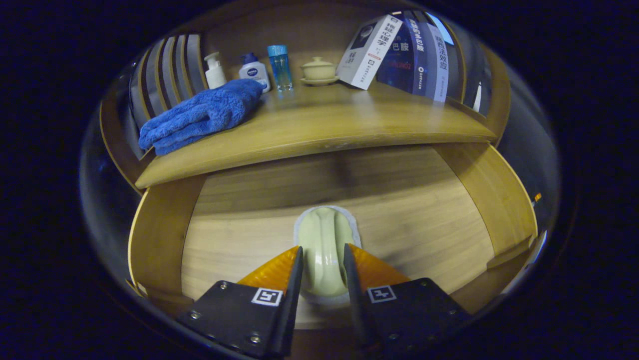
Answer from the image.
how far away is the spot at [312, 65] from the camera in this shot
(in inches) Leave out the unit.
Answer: 9.2
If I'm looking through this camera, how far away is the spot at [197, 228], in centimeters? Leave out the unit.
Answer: 19.9
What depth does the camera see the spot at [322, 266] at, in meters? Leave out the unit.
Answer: 0.122
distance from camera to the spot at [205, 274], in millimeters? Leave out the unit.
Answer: 146
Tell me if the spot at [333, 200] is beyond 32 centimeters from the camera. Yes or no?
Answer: no
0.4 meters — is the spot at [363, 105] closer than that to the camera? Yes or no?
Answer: yes
